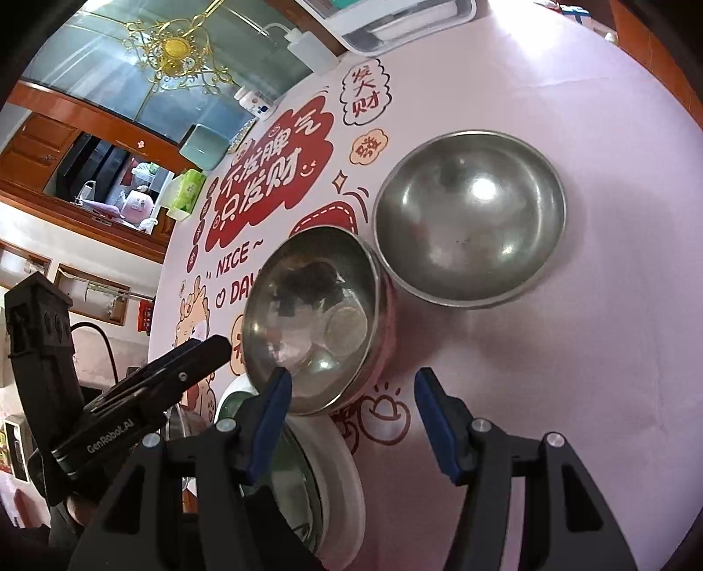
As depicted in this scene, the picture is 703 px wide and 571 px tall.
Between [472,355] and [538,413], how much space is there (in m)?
0.058

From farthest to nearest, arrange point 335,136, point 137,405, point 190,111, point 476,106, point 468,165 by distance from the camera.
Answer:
point 190,111 → point 335,136 → point 476,106 → point 468,165 → point 137,405

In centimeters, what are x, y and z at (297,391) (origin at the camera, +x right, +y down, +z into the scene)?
(-3.6, 5.7, 16.4)

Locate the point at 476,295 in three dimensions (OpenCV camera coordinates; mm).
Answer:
(58, -3, 116)

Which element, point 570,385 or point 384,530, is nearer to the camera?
point 570,385

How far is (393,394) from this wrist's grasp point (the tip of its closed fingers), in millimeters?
65

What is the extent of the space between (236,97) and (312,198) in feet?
1.390

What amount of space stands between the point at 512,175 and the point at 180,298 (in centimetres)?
59.5

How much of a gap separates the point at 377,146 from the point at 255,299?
0.203m

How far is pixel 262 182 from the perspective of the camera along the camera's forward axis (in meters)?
0.387

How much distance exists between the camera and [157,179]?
4.282 feet

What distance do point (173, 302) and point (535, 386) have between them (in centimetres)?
66.0

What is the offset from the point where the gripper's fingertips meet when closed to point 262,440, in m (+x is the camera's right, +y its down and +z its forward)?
(-0.031, 0.009, -0.053)

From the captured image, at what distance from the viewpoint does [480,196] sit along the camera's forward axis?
137 millimetres

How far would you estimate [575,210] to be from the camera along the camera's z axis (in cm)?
12.9

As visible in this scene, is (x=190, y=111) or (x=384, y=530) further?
(x=190, y=111)

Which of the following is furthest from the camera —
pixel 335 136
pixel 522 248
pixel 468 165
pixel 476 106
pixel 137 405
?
pixel 335 136

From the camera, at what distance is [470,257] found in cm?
14.0

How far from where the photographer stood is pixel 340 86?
34.9 cm

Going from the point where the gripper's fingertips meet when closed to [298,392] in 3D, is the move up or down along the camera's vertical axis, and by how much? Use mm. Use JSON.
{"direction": "down", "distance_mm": 20}

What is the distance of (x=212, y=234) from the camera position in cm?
45.6

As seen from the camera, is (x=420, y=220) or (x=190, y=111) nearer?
(x=420, y=220)

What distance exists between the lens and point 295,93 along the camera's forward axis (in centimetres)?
45.7

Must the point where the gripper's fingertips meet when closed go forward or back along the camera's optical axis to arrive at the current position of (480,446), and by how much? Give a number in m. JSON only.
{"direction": "back", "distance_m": 0.063}

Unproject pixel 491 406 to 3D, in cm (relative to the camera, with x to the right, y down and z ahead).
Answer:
(8.5, 6.4, 14.1)

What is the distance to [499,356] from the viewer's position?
0.146 meters
